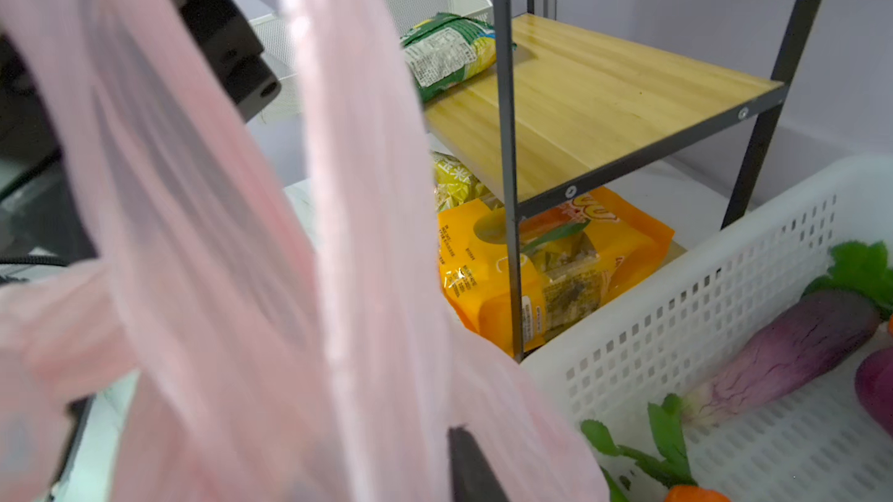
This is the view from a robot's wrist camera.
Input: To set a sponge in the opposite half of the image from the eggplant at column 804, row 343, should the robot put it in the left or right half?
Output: Left
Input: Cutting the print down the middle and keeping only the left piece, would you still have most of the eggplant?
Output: No
